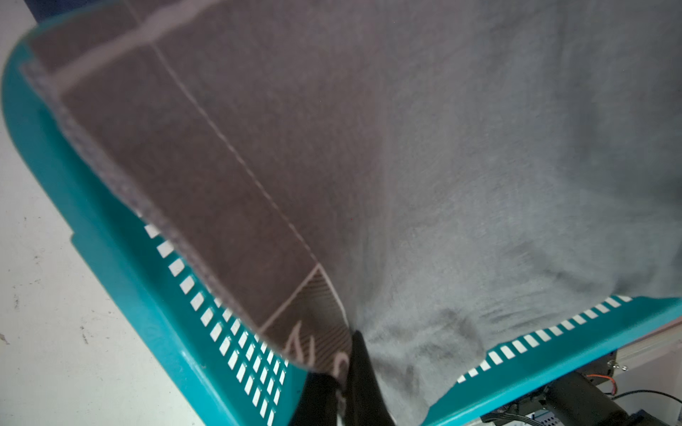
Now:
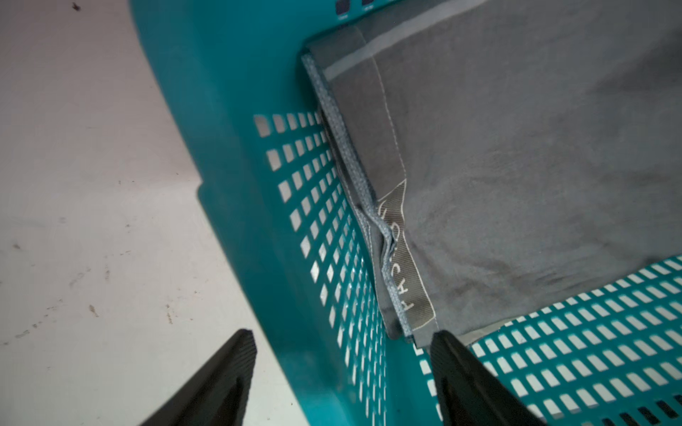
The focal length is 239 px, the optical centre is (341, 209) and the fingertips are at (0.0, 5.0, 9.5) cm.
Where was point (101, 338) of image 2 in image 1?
[13, 364]
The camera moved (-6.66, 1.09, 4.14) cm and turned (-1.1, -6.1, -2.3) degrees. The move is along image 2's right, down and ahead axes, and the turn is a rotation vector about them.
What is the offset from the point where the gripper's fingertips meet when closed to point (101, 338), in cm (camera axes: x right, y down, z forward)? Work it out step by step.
In image 1: (13, 364)
Lens distortion: small
Without the rotation = (13, 364) rotated by (1.1, 6.1, 2.3) degrees = (75, 328)
Shift in x = 75 - 101 = -26 px
Pixels from centre = 75 - 341 = -266 px
Depth = (focal length · move right - pixels from centre · move ahead) / shift = (239 · (-6.66) - (-266) · 4.14) / (-26) = (-1591.74 - (-1101.24)) / (-26) = -490.5 / (-26) = 18.9 cm
Right of the camera ≈ -19.1 cm
Down from the camera ≈ 9.6 cm
Offset = (right, down, depth) - fingertips = (-19.1, 9.6, 18.9) - (0.0, 5.0, 9.5) = (-19.1, 4.6, 9.4) cm
Between the fingers? no
